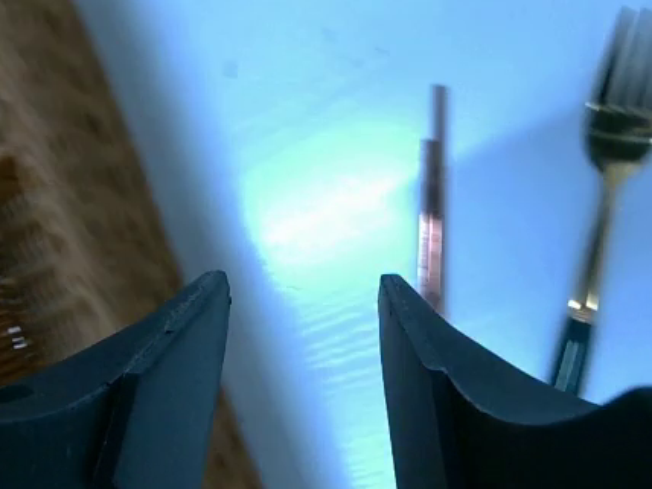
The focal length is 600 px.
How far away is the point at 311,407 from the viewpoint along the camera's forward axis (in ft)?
0.897

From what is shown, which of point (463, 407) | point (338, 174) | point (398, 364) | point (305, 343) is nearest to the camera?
point (463, 407)

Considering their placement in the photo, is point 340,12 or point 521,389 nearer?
point 521,389

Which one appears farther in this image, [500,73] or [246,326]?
[246,326]

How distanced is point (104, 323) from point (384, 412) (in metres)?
0.122

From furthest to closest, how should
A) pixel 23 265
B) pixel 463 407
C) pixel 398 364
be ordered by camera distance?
pixel 23 265 → pixel 398 364 → pixel 463 407

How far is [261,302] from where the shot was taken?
27.1 centimetres

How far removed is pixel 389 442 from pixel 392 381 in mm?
155

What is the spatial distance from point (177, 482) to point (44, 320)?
23.0 cm

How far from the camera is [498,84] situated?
22.0 cm

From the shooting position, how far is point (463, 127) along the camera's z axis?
0.745 ft

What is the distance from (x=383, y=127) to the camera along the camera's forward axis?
9.35 inches

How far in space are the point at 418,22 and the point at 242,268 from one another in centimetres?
12.9

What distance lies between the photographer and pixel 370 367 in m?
0.260

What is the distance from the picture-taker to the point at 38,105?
0.222 m

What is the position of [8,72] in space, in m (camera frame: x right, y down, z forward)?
(-0.118, -0.064, 0.216)

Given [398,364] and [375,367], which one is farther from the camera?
[375,367]

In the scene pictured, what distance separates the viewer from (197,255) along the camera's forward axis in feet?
0.910

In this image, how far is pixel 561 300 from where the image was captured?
0.228m

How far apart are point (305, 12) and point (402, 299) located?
15.9 cm

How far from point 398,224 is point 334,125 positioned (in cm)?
4.8

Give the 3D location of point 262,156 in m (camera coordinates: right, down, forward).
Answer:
(-0.027, -0.038, 0.257)

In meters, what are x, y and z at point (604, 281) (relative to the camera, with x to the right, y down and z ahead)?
(0.103, 0.013, 0.222)
